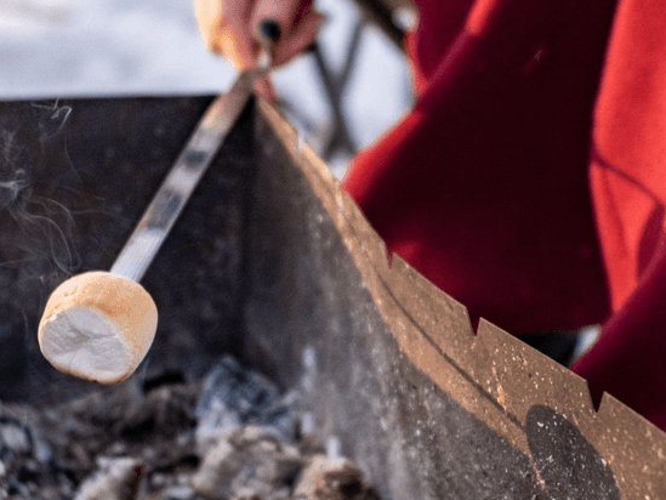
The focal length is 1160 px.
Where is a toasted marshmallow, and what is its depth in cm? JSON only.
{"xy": [97, 327], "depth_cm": 32.2}
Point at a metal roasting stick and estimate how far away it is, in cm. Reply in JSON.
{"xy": [118, 300], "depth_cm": 32.2}
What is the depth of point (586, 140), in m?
0.468
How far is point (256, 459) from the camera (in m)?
0.461
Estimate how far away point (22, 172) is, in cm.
48.0
